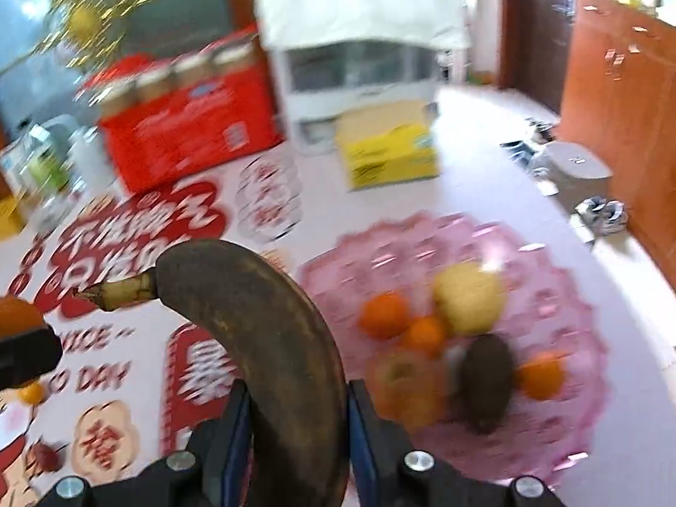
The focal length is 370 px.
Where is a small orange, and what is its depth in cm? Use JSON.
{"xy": [386, 314], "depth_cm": 30.8}
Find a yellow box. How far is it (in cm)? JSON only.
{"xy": [383, 143], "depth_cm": 47.9}
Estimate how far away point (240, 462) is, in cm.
8.6
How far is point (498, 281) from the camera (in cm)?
27.7
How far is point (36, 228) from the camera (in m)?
0.586
